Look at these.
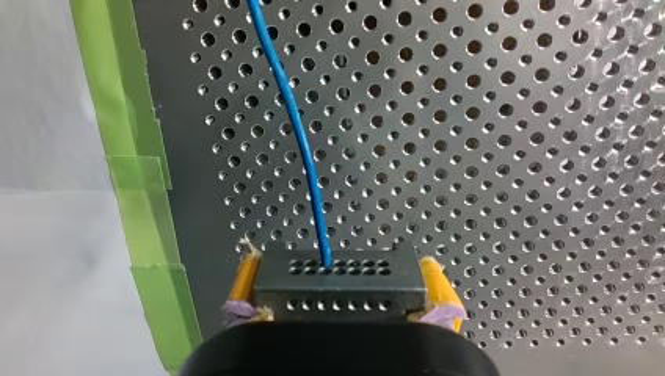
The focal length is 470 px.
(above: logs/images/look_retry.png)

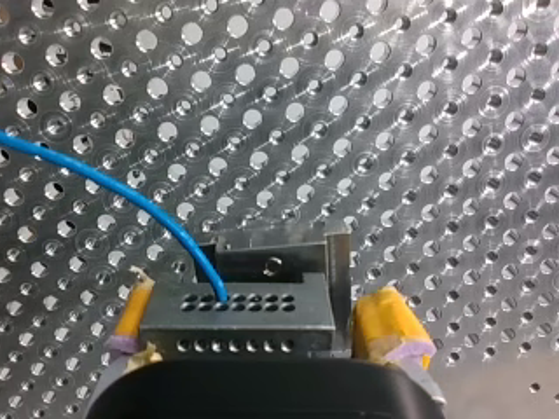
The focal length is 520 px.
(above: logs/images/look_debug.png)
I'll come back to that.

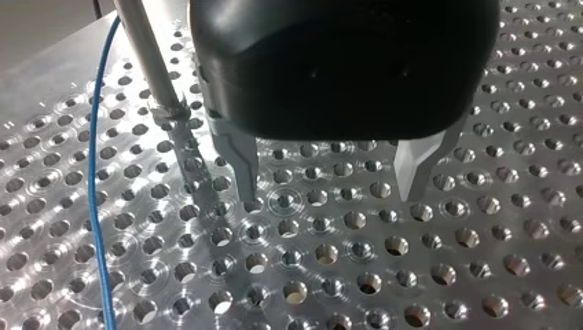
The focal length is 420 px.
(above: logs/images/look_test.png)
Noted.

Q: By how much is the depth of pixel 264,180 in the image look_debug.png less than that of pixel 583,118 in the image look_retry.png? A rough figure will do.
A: 42 millimetres.
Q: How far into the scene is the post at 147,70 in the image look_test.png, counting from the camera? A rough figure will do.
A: Approximately 201 millimetres.
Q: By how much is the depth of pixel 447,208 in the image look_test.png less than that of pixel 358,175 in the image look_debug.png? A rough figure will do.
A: 73 millimetres.
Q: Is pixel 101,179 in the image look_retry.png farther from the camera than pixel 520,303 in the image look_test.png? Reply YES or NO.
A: YES.
